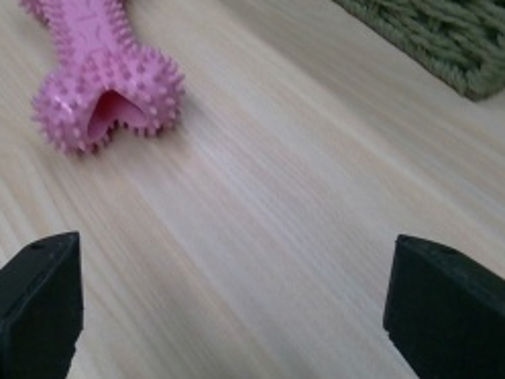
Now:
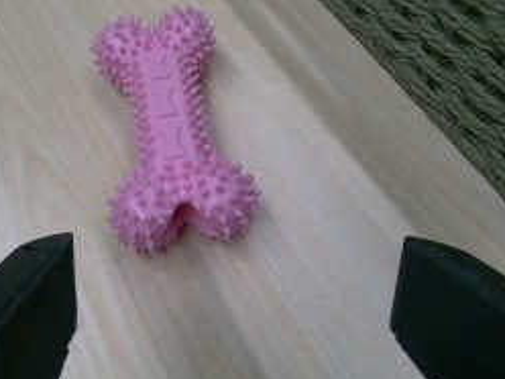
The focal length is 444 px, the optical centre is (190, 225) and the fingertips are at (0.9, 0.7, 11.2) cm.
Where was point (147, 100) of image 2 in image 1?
[65, 8]
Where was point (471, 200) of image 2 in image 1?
[395, 73]
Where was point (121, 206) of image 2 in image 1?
[42, 98]
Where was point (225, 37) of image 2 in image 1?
out of view
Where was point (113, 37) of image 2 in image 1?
out of view
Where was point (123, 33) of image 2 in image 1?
out of view
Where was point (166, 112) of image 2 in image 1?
[84, 15]
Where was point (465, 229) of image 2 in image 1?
[395, 98]
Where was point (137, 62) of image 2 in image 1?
out of view
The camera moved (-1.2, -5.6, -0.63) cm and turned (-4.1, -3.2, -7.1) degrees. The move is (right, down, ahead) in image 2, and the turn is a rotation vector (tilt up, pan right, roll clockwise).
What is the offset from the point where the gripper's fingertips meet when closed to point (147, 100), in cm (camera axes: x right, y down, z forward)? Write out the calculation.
Match in image 1: (65, 8)
Lens distortion: small
Corrected for the turn = (65, 8) rotated by (4.1, 3.2, 7.1) degrees = (117, -43)
Parallax in y = -43 − 100 = -143 px
Pixels from centre = -43 − 225 = -268 px
Depth = (focal length × move down − pixels from centre × move ahead) / parallax = (444 × (-5.6) − (-268) × (-0.63)) / (-143) = (-2486.4 − 168.84) / (-143) = -2655.24 / (-143) = 18.6 cm
Right of the camera = (x − centre x) × depth / focal length = (147 − 190) × 18.6 / 444 = -1.8 cm
Down from the camera = (y − centre y) × depth / focal length = (100 − 225) × 18.6 / 444 = -5.2 cm
From the fingertips = (right, down, depth) − fingertips = (-1.8, -5.2, 18.6) − (0.9, 0.7, 11.2) = (-2.7, -5.9, 7.4) cm
Between the fingers? no
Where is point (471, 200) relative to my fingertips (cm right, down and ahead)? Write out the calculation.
Match in image 1: (395, 73)
Lens distortion: small
Corrected for the turn = (395, 73) rotated by (4.1, 3.2, 7.1) degrees = (452, 61)
Parallax in y = 61 − 200 = -139 px
Pixels from centre = 61 − 225 = -164 px
Depth = (focal length × move down − pixels from centre × move ahead) / parallax = (444 × (-5.6) − (-164) × (-0.63)) / (-139) = (-2486.4 − 103.32) / (-139) = -2589.72 / (-139) = 18.6 cm
Right of the camera = (x − centre x) × depth / focal length = (471 − 190) × 18.6 / 444 = 11.8 cm
Down from the camera = (y − centre y) × depth / focal length = (200 − 225) × 18.6 / 444 = -1.0 cm
From the fingertips = (right, down, depth) − fingertips = (11.8, -1.0, 18.6) − (0.9, 0.7, 11.2) = (10.9, -1.7, 7.4) cm
Between the fingers? no
